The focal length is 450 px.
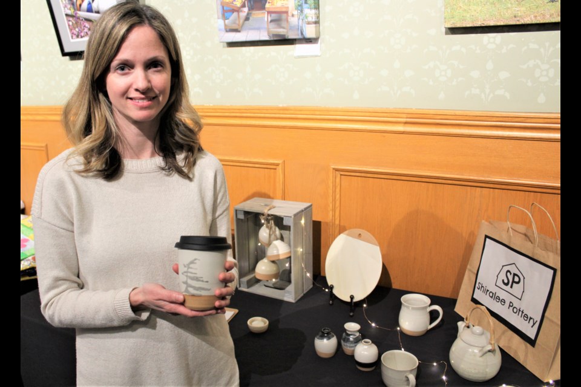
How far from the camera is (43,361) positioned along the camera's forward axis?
1.52 m

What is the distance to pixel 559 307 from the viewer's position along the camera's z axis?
1.09 m

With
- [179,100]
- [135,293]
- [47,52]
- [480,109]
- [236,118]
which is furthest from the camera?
[47,52]

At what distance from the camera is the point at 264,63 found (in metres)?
1.82

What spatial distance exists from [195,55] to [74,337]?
122 cm

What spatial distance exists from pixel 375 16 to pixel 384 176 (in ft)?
1.87

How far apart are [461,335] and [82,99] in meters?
1.11

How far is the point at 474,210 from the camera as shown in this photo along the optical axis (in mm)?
1544

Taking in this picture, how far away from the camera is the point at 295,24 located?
169 centimetres

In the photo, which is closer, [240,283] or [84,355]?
[84,355]

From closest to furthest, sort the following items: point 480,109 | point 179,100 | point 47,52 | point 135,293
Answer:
point 135,293, point 179,100, point 480,109, point 47,52

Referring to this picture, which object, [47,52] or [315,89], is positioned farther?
[47,52]

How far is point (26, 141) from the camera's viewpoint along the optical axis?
2.60 meters

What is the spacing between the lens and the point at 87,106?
1020 millimetres

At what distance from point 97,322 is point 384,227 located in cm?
107

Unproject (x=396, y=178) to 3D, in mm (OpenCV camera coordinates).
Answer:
(383, -54, 1636)

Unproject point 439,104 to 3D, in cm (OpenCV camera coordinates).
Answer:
(51, -31, 156)

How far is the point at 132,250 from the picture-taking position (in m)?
0.97

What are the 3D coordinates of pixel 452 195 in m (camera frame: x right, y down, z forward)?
(0.56, 0.01, 1.56)

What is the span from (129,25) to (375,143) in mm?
972

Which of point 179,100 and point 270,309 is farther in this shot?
point 270,309

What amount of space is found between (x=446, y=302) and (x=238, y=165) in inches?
38.7

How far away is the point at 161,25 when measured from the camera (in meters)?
0.99
